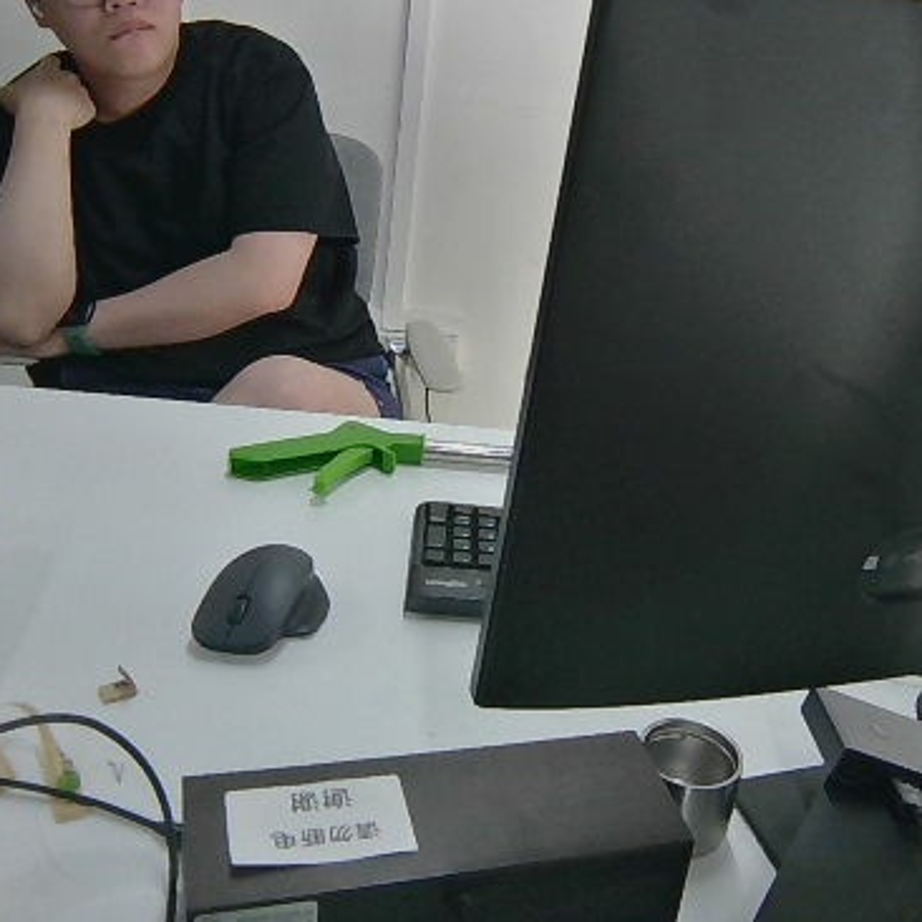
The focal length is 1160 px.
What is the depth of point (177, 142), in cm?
140.3
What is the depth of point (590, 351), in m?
0.435
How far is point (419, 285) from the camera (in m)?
2.315
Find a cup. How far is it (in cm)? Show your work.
Position in the image: (699, 762)
Edges: (678, 718), (727, 829)
Span in pixels = √((727 - 678)² + (829 - 718)²) = 121 px
Actual span ≈ 6.3 cm
Depth = focal length × actual span / span in pixels = 1160 × 6.3 / 121 = 60.4 cm
